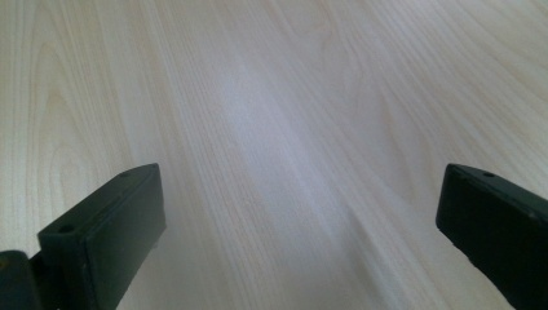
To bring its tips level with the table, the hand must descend 1.6 in.
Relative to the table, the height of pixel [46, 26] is 0.0 in.
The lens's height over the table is 5.8 in.
